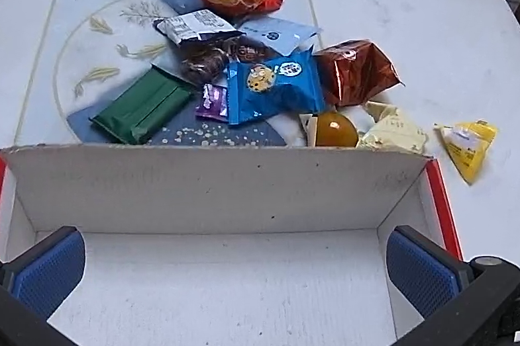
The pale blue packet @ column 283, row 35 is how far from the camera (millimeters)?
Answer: 478 mm.
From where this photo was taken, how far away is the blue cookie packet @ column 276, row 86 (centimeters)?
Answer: 43.2 cm.
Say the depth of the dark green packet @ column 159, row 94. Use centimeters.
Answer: 44.3 cm.
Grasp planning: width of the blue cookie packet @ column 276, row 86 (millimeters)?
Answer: 49 mm.
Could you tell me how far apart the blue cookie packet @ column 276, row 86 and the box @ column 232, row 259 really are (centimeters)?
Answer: 15.4 cm.
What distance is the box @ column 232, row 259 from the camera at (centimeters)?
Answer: 36.6 cm.
